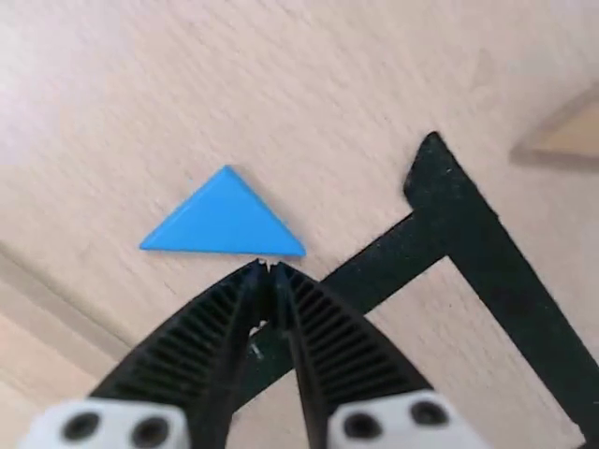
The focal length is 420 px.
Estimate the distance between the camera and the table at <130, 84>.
Approximately 11.8 cm

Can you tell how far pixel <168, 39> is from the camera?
Approximately 11.6 cm

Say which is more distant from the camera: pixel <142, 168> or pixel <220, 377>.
Pixel <142, 168>

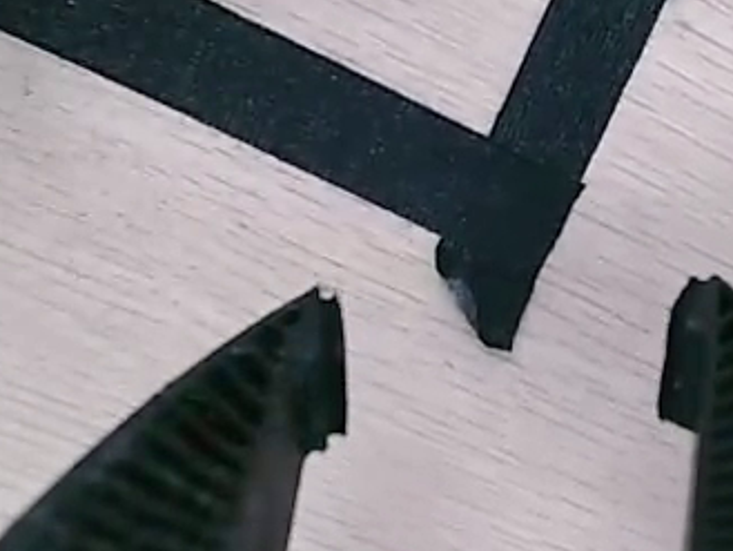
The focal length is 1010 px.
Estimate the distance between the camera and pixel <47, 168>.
Approximately 16.9 cm

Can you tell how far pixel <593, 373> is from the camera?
Approximately 18.3 cm

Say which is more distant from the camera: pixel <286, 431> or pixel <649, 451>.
Pixel <649, 451>

